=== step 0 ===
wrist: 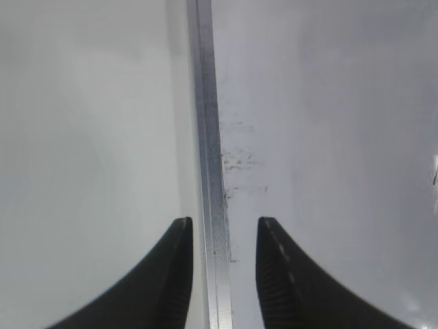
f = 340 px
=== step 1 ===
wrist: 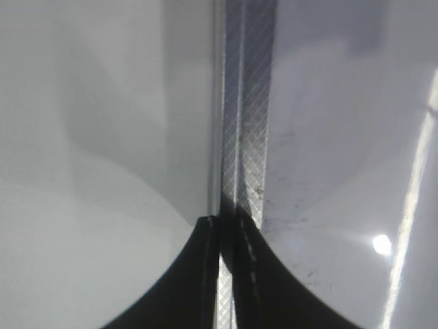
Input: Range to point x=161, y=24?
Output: It's about 10.2 cm away.
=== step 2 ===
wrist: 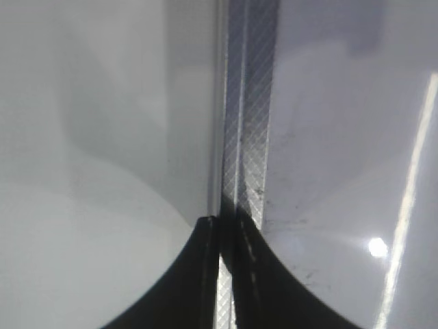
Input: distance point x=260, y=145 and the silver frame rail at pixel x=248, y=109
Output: 1.4 cm or so.
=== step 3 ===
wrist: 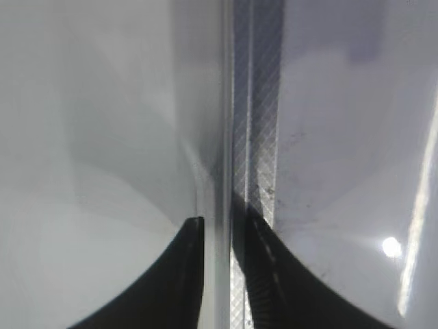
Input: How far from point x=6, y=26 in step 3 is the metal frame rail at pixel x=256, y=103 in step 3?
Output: Estimated: 7.7 cm.
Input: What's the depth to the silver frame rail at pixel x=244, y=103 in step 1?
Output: Its depth is about 11.2 cm.
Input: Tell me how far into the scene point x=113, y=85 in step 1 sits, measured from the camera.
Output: I'd say 10.6 cm.
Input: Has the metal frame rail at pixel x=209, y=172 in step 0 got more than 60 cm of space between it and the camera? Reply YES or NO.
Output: NO.
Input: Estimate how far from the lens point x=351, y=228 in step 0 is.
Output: Roughly 26.9 cm from the viewpoint.
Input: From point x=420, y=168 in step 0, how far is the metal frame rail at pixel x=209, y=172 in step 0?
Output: I'd say 17.3 cm.
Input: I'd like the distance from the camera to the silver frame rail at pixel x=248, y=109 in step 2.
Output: Around 11.3 cm.
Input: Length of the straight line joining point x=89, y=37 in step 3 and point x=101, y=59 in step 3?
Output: Approximately 0.7 cm.
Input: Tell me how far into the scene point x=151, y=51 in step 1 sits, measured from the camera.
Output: Around 10.5 cm.
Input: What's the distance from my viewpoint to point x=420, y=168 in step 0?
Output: I'd estimate 27.7 cm.
